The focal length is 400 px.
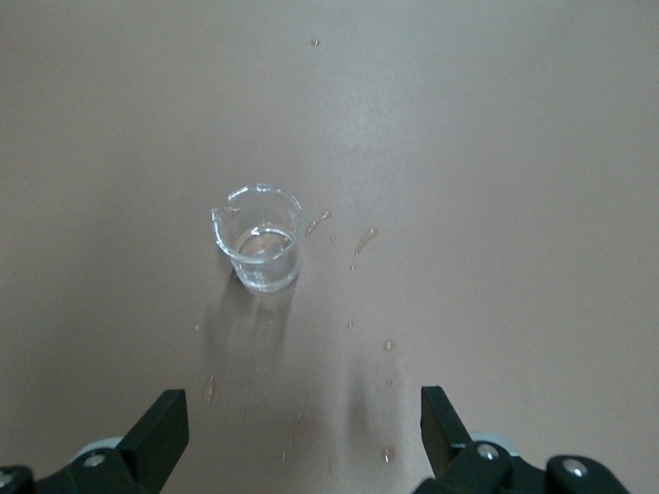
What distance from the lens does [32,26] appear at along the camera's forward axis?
0.357 m

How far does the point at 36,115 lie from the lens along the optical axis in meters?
0.316

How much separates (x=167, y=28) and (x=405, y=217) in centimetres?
28.3

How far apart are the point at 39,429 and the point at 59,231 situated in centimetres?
12.9

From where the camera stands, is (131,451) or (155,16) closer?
(131,451)

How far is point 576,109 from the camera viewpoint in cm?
34.4

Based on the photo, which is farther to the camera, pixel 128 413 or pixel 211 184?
pixel 211 184

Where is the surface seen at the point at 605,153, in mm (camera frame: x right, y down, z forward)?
(226, -78, 325)

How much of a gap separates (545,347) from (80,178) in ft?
1.142

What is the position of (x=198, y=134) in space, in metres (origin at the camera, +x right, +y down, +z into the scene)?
(-0.106, -0.091, 0.315)

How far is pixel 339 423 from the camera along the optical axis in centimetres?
23.4

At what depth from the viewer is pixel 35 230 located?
0.276 metres

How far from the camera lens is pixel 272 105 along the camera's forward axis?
13.03 inches

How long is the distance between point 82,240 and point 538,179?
34.0 cm

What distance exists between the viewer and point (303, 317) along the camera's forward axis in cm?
25.9

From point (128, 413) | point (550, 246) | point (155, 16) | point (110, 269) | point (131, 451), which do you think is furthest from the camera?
point (155, 16)

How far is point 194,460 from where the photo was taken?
222mm
